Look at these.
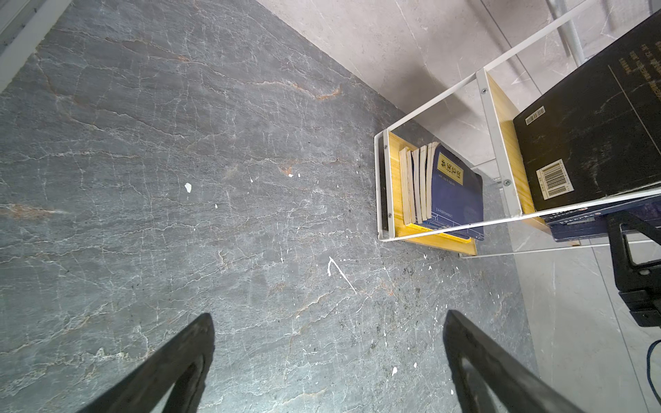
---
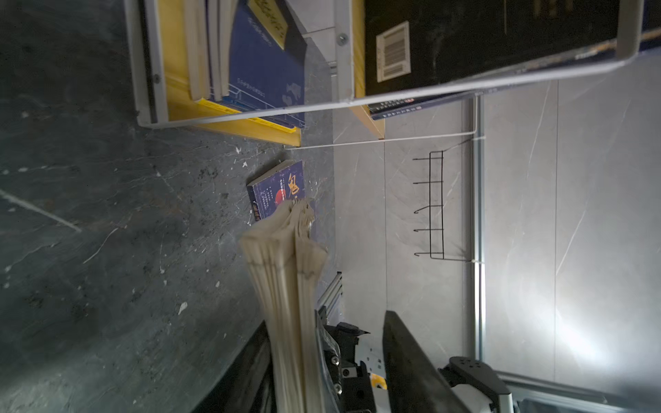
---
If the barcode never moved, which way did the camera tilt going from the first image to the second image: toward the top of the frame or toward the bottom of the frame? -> toward the bottom of the frame
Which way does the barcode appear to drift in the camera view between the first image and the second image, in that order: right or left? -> left
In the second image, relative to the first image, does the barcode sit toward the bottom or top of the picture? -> top
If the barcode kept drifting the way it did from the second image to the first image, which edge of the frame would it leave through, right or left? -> right
